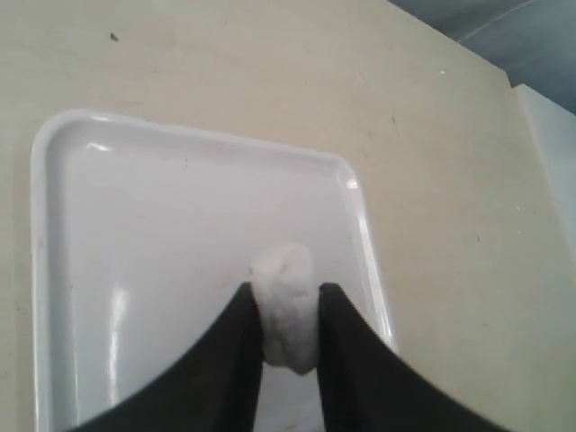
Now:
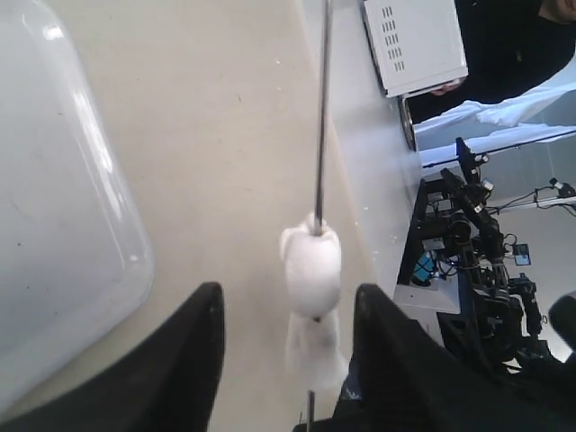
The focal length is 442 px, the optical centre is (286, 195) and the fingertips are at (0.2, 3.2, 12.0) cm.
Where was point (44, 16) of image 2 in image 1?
[349, 174]
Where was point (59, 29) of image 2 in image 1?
[356, 183]
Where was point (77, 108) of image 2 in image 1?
[361, 233]
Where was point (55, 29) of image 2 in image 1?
[354, 183]
